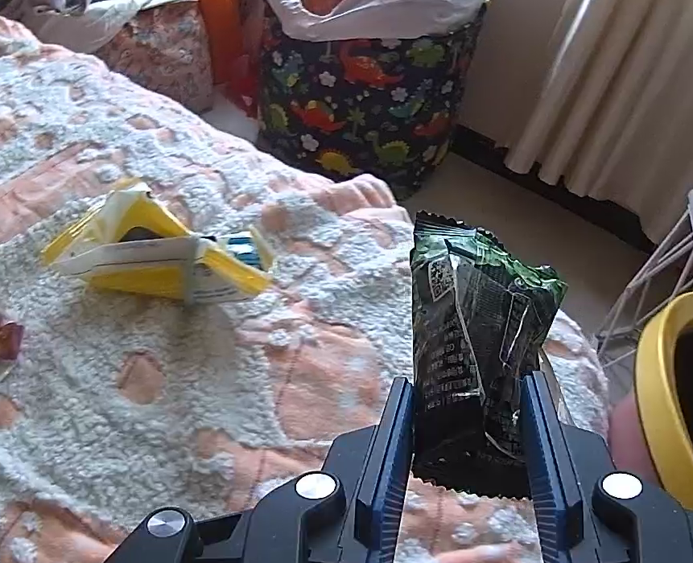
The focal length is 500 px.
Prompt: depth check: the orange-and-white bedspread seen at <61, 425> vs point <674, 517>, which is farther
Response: The more distant is the orange-and-white bedspread seen at <61, 425>.

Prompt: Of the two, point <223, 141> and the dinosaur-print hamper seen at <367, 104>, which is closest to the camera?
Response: Point <223, 141>, it seems.

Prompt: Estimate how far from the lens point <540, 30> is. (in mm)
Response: Point <540, 30> sits about 1127 mm away.

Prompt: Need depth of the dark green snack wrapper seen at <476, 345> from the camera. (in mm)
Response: Its depth is about 113 mm.

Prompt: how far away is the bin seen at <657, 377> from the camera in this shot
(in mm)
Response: Around 217 mm.

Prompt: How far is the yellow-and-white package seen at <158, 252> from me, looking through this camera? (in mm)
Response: It's roughly 224 mm from the lens.

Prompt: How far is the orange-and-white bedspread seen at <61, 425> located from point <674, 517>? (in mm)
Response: My estimate is 211 mm.

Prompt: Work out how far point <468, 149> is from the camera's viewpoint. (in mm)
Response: The camera is 1419 mm from point <468, 149>.

